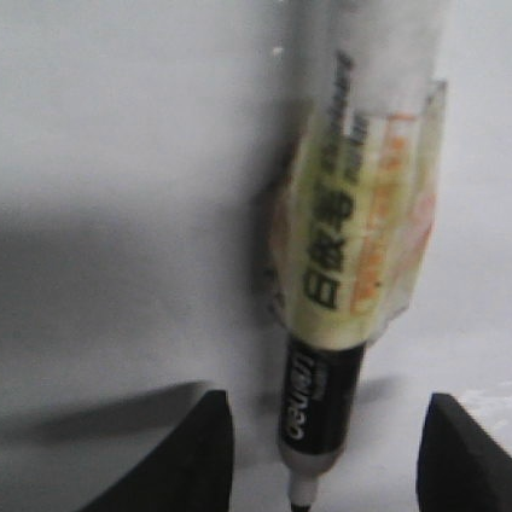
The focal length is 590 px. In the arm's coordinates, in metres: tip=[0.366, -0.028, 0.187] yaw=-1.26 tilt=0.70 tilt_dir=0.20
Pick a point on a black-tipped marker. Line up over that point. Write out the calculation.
Black-tipped marker: at (320, 409)
Going straight down, the gripper lands at: (329, 434)
Error right in the picture ≈ -0.003 m
Error up in the picture ≈ 0.004 m
Picture right, in the arm's axes = (cos(yaw), sin(yaw)) = (cos(-1.26), sin(-1.26)) = (0.306, -0.952)
Picture up, in the arm's axes = (-sin(yaw), cos(yaw)) = (0.952, 0.306)
Move = error right · picture right + error up · picture up = -0.003 · (0.306, -0.952) + 0.004 · (0.952, 0.306) = (0.003, 0.004) m
New position = tip + move = (0.366, -0.028) + (0.003, 0.004) = (0.369, -0.024) m
Length of the move = √(0.003² + 0.004²) = 0.005 m
Lined up to begin with (within 0.02 m)? 0.005 < 0.02, so yes
